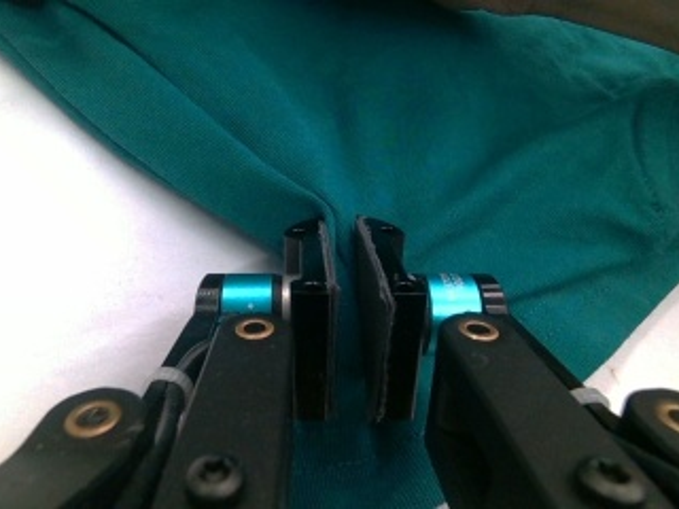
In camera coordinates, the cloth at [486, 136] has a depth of 15.0 cm.
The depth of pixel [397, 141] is 13.6 cm.
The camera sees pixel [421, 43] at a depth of 16.9 cm.
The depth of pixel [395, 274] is 8.6 cm.
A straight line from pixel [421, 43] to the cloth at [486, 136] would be 4.7 cm long.
